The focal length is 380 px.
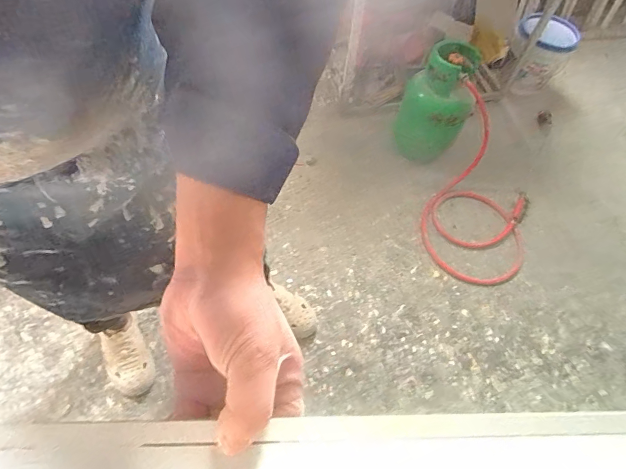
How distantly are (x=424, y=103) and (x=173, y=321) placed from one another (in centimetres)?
133.4

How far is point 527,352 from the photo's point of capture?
113.5 cm

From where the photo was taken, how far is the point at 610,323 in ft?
3.898

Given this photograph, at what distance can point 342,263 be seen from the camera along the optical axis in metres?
1.303

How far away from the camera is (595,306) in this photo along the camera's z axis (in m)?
1.266

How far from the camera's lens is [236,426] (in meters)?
0.204

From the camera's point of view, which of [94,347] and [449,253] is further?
[449,253]

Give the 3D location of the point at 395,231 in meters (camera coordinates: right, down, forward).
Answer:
(0.295, -0.013, 1.355)

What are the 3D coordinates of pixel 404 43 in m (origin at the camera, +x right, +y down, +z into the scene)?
(0.465, -0.971, 1.912)

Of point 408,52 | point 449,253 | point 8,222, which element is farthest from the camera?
point 408,52

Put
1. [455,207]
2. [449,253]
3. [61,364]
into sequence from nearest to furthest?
[61,364]
[449,253]
[455,207]

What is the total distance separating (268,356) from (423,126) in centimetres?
133.4

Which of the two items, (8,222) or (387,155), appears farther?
(387,155)

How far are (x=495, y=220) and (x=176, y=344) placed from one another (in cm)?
136.1

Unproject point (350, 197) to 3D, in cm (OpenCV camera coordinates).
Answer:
(14.4, -14.2, 145.7)

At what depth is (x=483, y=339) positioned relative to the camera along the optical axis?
45.78 inches

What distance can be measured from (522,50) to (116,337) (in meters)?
1.998

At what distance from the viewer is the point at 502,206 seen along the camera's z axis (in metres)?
1.418

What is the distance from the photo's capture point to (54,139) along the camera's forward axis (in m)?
0.286

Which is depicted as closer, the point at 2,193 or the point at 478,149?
the point at 2,193

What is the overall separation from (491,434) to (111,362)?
104.7 centimetres

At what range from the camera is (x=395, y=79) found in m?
1.869

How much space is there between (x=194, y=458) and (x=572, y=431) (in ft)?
0.743
